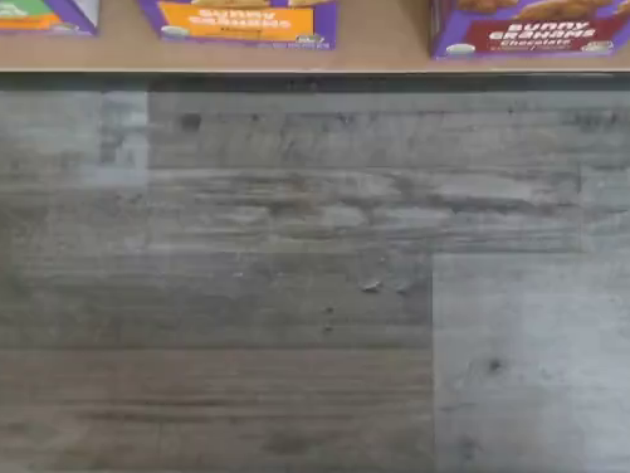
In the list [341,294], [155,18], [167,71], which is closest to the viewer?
[155,18]

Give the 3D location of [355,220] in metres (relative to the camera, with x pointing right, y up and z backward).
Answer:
(0.035, 0.014, -0.655)

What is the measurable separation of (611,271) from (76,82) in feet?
1.60

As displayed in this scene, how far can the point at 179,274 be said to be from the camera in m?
0.65

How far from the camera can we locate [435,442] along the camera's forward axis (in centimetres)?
63.5

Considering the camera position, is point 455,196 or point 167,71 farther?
point 455,196

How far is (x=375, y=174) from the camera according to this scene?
65.9 cm

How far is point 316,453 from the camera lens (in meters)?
0.63

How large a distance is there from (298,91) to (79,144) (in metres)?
0.20

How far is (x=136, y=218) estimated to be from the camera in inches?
25.82

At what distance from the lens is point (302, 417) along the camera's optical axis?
0.64 metres

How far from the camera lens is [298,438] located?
0.64 m

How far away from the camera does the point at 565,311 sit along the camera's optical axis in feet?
2.12

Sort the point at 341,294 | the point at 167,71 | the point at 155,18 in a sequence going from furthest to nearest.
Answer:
the point at 341,294, the point at 167,71, the point at 155,18

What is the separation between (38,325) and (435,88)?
15.69 inches

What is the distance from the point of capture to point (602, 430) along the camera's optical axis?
635 millimetres

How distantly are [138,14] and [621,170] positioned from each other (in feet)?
1.37

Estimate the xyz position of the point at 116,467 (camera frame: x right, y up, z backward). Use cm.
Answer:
(-16.9, -19.6, -63.4)

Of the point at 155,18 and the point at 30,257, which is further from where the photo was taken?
the point at 30,257

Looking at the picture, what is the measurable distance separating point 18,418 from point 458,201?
0.42 m

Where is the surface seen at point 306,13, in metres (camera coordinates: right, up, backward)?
(-0.006, 0.151, -0.525)

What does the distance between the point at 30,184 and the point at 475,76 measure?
0.39 m

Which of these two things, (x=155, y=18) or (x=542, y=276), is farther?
(x=542, y=276)
